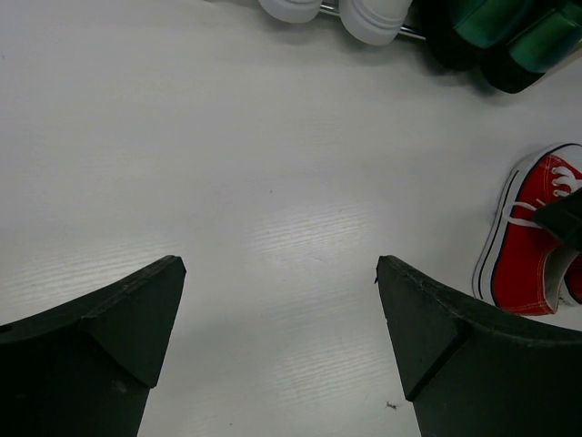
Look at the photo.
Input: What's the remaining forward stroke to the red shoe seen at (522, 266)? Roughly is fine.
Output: around 11 cm
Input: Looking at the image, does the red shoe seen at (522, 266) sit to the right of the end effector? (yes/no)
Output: yes
